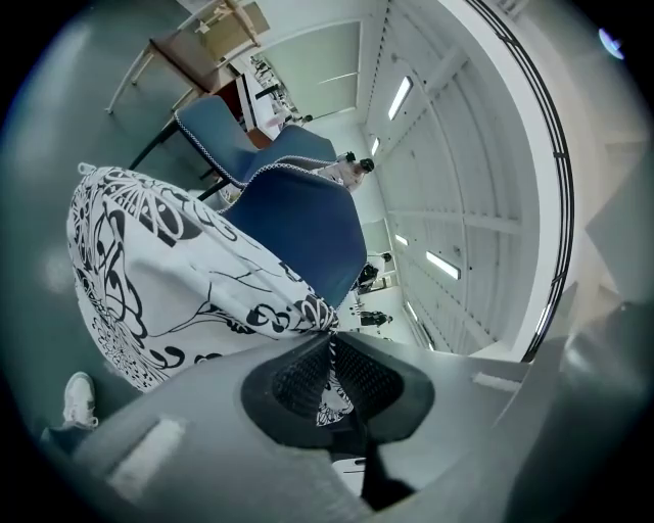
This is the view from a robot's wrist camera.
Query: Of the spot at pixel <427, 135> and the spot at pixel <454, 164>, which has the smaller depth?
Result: The spot at pixel <454, 164>
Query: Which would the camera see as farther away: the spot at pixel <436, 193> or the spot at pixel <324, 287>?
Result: The spot at pixel <436, 193>
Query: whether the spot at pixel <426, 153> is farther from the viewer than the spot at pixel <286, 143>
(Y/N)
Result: Y
